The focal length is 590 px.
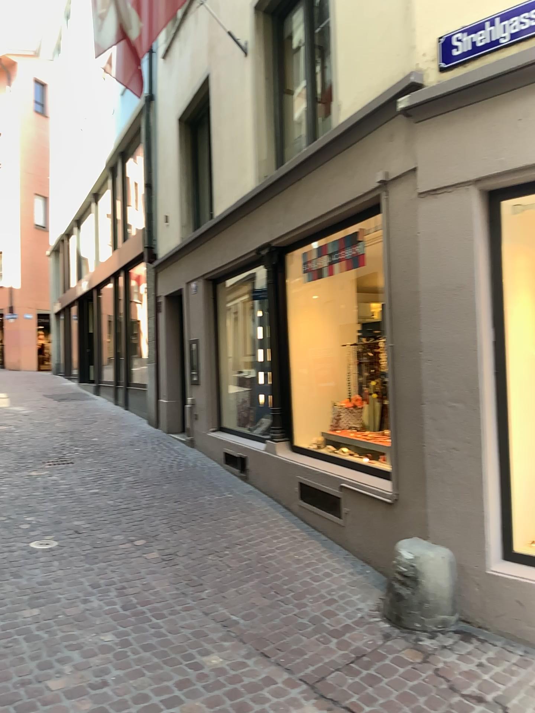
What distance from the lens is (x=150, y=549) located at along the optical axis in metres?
4.74

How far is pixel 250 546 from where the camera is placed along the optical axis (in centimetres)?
481

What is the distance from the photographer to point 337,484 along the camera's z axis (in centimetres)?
482

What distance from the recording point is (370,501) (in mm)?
4371

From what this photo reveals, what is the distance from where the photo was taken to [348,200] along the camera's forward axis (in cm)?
453

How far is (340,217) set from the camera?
4.88m

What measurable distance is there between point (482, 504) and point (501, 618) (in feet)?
2.14

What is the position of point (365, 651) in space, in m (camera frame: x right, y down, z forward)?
(0.53, 1.64, 3.27)

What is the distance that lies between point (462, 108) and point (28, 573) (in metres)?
4.18

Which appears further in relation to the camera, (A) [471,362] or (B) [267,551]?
(B) [267,551]

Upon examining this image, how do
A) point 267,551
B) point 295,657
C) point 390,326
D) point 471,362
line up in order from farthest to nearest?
point 267,551, point 390,326, point 471,362, point 295,657

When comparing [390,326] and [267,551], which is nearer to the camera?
[390,326]

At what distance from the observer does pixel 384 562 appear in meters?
4.12

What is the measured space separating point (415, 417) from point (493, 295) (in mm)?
920

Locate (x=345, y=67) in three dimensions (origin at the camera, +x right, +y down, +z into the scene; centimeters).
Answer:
(58, -217, 449)

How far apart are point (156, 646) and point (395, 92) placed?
3609mm

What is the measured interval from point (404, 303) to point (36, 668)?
2954mm

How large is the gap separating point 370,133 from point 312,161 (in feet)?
2.55

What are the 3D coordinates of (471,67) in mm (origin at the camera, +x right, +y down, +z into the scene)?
(1163, -1654, 3418)

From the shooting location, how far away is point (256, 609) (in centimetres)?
373

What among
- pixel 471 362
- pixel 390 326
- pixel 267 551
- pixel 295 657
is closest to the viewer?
pixel 295 657

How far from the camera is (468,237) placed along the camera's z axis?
3.53m
